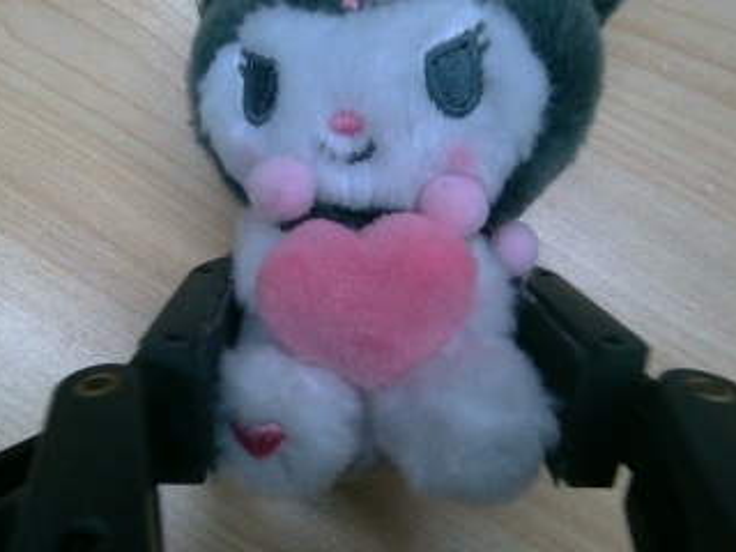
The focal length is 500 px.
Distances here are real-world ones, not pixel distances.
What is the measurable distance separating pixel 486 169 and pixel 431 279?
0.058 ft

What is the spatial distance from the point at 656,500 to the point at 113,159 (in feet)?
0.395

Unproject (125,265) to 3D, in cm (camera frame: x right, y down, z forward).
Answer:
(-5.6, -0.2, 11.0)

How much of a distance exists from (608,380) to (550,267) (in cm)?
5.7

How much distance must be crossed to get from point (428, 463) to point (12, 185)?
109 millimetres

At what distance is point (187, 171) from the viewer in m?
0.115

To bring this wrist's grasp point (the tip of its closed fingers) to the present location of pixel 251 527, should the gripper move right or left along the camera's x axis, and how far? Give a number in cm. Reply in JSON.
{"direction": "left", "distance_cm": 2.5}

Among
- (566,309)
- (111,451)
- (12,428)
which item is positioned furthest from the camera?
(12,428)

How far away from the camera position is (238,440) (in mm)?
72

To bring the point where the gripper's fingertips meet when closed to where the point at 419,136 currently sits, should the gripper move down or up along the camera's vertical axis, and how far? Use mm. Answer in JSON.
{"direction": "up", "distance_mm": 25}

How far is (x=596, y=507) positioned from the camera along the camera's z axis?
0.396ft

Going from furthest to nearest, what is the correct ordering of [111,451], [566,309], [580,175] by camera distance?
[580,175]
[566,309]
[111,451]

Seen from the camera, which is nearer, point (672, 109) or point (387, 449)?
point (387, 449)

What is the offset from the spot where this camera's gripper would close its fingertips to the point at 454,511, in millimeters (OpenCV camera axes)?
(20, 47, 3)

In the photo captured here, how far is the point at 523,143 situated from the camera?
7.2 centimetres

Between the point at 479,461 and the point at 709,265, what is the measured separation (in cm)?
10.1

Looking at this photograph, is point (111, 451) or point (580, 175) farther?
point (580, 175)

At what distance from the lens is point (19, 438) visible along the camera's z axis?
10.3 cm

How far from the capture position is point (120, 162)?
11.3 cm

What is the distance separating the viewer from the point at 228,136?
0.070m

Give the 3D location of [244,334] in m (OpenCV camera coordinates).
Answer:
(-0.020, 0.009, 0.078)

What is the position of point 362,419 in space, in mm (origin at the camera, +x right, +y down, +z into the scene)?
(-1, 20, 71)

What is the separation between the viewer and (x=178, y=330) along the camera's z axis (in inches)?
2.70

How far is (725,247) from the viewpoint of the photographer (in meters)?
0.134

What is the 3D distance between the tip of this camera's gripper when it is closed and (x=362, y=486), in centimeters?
4.1

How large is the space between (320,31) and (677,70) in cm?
11.5

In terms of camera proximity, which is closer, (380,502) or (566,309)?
(566,309)
